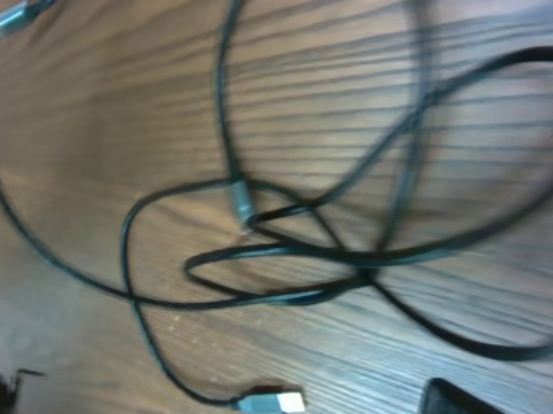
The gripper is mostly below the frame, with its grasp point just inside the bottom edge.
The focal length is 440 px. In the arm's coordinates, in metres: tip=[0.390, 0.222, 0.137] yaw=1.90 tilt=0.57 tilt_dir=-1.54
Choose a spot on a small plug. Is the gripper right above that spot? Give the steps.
Small plug: pixel (270, 401)
Going straight down, the gripper lands at: (380, 243)
Offset right in the image ≈ -0.054 m
Offset up in the image ≈ -0.109 m
Image right, in the arm's axes = (cos(yaw), sin(yaw)) = (cos(1.90), sin(1.90)) = (-0.323, 0.946)
Image up, in the arm's axes = (-sin(yaw), cos(yaw)) = (-0.946, -0.323)
Move = offset right · image right + offset up · image up = -0.054 · (-0.323, 0.946) + (-0.109) · (-0.946, -0.323) = (0.121, -0.016) m
Goal = tip + move = (0.390, 0.222) + (0.121, -0.016) = (0.511, 0.206) m
Distance to move = √(0.121² + (-0.016)²) = 0.122 m
Lined up (within 0.02 m)? 0.122 ≥ 0.02, so no
